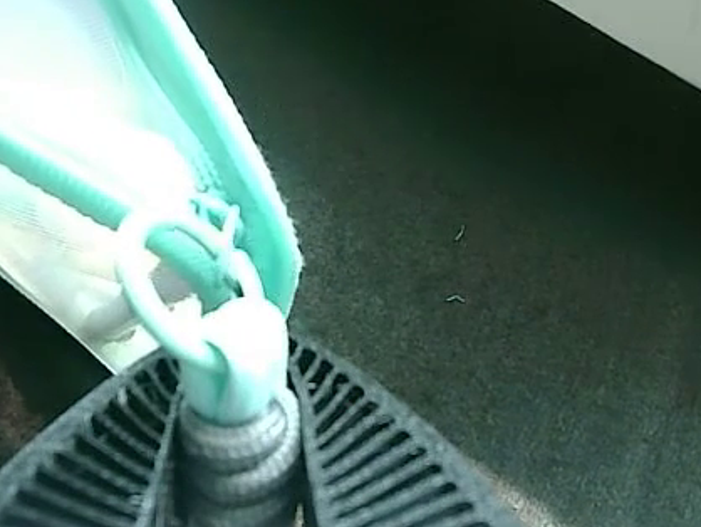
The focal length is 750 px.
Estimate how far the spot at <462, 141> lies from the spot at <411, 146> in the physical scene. 2.6 centimeters.
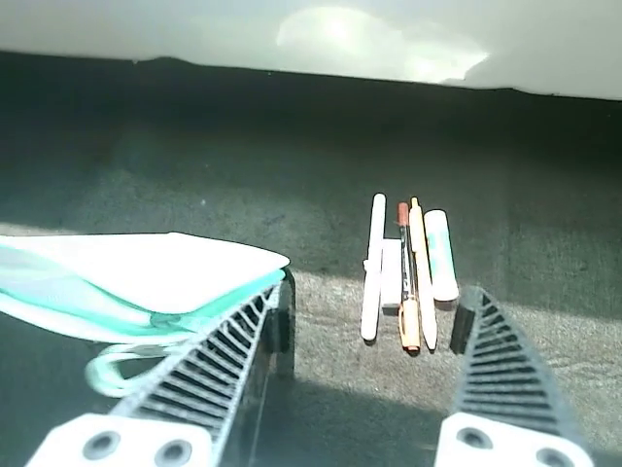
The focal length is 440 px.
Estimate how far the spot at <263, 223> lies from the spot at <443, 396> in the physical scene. 22.3 centimeters.
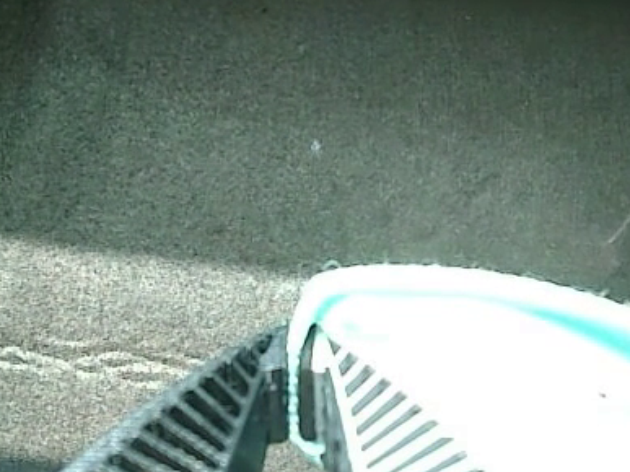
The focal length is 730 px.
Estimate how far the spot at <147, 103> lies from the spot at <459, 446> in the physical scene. 21.7 centimeters.
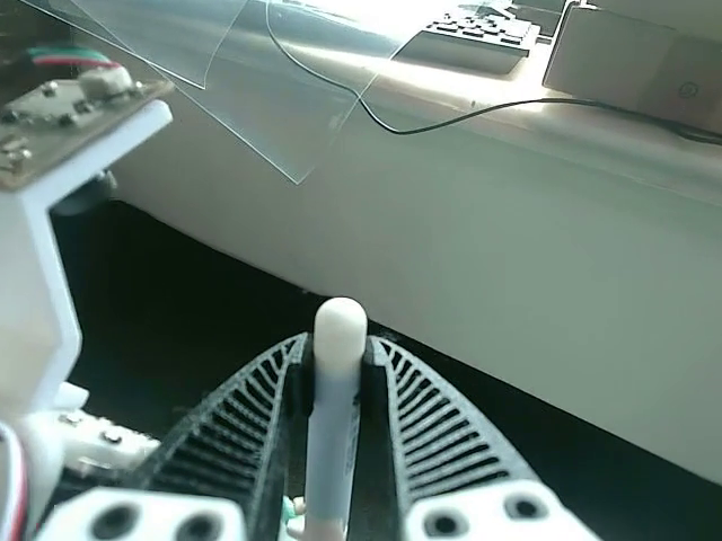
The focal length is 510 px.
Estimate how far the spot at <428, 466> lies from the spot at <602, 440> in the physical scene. 42.4 centimeters.
